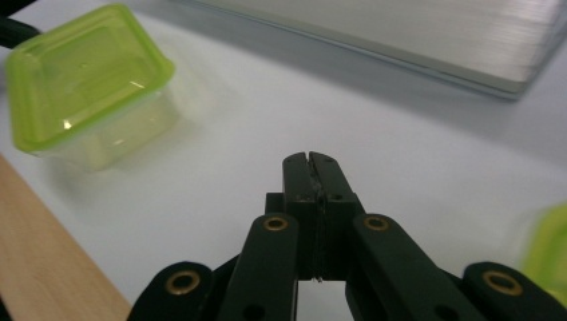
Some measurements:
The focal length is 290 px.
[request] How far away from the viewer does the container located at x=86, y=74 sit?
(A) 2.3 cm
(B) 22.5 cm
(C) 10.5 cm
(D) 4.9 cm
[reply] B
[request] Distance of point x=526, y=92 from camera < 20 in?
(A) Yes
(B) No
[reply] A
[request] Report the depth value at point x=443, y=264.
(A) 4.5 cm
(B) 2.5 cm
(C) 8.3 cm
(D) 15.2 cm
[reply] D
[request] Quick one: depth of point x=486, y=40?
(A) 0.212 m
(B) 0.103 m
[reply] A
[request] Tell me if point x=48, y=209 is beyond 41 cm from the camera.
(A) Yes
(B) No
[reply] B
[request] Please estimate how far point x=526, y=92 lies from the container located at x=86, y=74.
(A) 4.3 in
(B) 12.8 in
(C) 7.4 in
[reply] B
